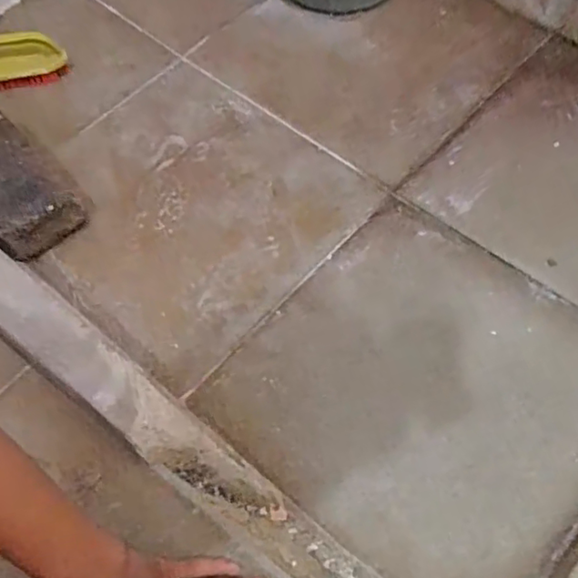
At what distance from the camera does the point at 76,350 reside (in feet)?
1.857

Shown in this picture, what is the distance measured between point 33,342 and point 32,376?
0.206 ft

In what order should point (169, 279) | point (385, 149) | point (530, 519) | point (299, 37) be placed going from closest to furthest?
1. point (530, 519)
2. point (169, 279)
3. point (385, 149)
4. point (299, 37)

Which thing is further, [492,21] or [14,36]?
[492,21]

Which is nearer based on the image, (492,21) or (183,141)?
(183,141)

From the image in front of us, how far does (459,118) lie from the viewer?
33.03 inches

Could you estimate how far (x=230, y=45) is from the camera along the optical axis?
36.09 inches

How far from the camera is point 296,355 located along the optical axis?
0.661 m

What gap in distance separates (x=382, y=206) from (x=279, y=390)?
11.14 inches

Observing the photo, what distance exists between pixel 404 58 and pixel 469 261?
0.326 m

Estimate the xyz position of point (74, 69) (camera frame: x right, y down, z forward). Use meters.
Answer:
(-0.306, -0.306, 0.864)

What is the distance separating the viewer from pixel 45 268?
724 mm

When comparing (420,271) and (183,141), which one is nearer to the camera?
(420,271)

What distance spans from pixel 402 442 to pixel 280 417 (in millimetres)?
132

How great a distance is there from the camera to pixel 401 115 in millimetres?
830

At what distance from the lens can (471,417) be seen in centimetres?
62.3

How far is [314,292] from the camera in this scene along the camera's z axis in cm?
70.8

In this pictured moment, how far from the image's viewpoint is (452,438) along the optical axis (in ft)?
1.997

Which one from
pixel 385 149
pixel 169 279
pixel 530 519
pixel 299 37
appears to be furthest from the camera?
pixel 299 37

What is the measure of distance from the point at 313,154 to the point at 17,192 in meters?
0.377

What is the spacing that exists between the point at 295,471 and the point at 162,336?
221 millimetres

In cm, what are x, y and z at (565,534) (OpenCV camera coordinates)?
(27.2, 24.3, 55.6)

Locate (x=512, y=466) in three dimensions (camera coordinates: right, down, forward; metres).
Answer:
(0.233, 0.187, 0.596)
